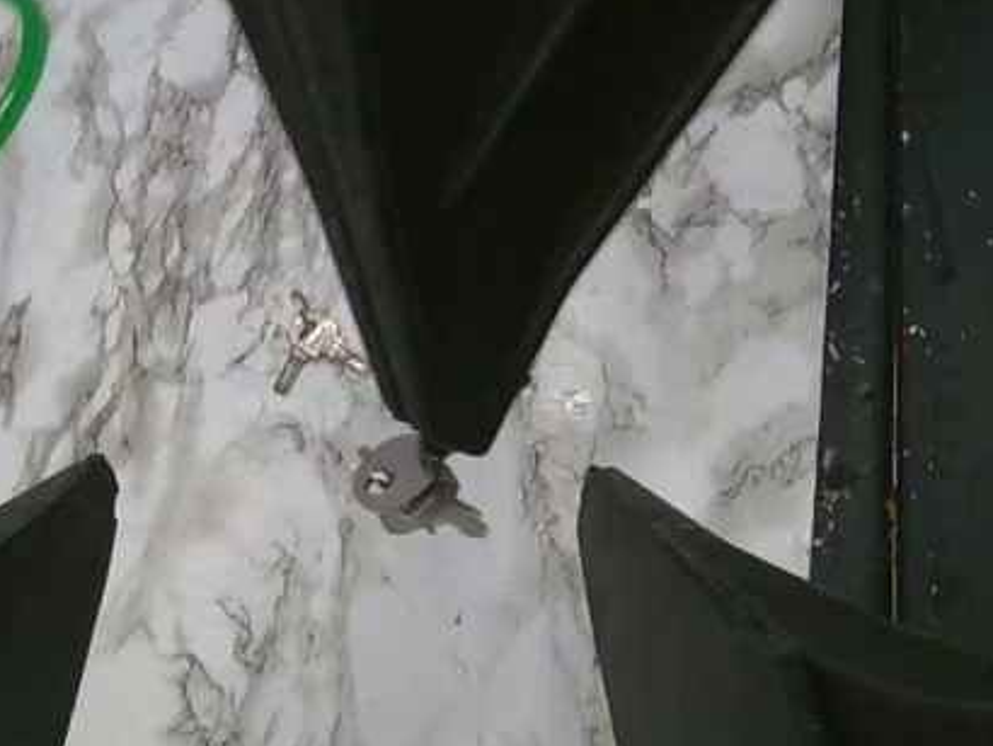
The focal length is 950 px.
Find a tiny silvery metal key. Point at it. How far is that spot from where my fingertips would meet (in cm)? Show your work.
Where the fingertips would meet: at (346, 494), depth ~ 14.9 cm
Tiny silvery metal key: at (405, 483), depth ~ 14.2 cm
Ahead = object depth - fingertip depth = 14.2 - 14.9 = -0.7 cm
Right of the fingertips ~ 0.9 cm
Down from the fingertips ~ -0.3 cm
Straight-line distance = sqrt(ahead**2 + right**2 + down**2) = sqrt((-0.7)**2 + 0.9**2 + (-0.3)**2) = 1.2 cm
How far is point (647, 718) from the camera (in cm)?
11.3
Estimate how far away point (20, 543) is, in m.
0.11
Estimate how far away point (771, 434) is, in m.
0.35
